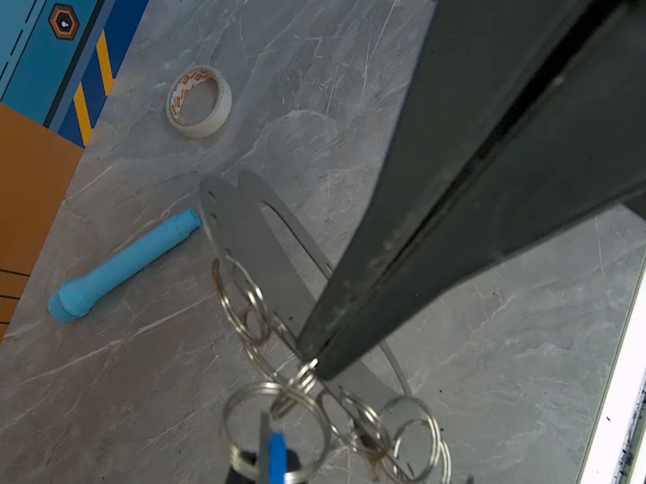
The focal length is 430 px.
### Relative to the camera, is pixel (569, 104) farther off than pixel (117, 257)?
No

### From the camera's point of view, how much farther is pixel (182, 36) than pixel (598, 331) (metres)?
0.221 metres

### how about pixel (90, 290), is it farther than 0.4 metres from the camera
Yes

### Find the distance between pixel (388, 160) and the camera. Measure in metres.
0.078 metres

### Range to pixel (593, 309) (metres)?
0.410 metres

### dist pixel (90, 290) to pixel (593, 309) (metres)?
0.549 metres

